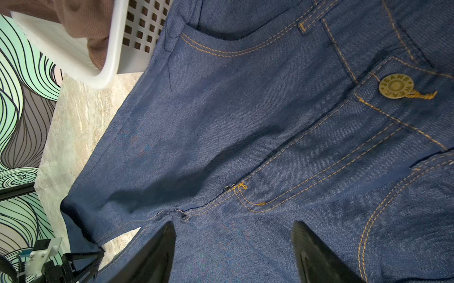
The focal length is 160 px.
Query: After flipping this image so top swaps with bottom, is the white basket at column 139, row 17 on the right or left?
Options: right | left
Result: left
Query: Scanning sideways across the image, starting from which edge, right or left, would the white basket at column 139, row 17 turn up later?
Options: right | left
Result: right
